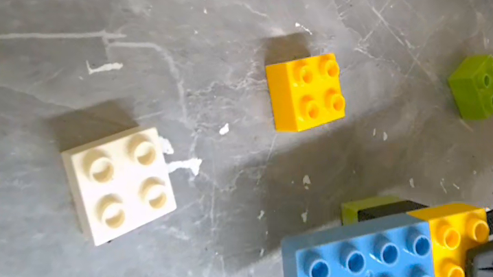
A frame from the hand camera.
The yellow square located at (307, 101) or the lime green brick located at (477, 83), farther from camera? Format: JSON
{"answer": "lime green brick"}
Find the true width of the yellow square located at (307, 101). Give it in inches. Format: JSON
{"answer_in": 1.4}
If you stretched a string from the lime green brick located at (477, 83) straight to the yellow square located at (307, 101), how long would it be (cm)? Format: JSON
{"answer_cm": 14.9}
